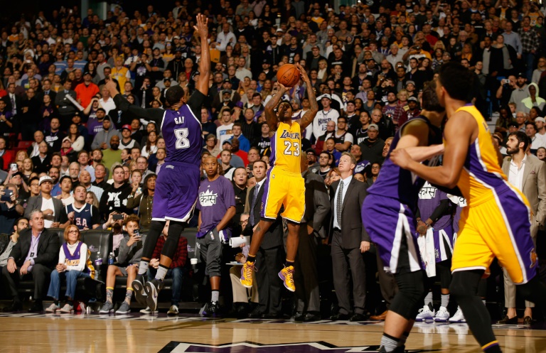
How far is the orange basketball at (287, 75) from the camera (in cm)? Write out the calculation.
Edges: (276, 75), (300, 75)
True size: about 29.4 cm
Apparent size = 300 - 276 = 24 px
Focal length: about 1380 px
Depth = focal length * true size / apparent size = 1380 * 29.4 / 24 = 1690.5 cm
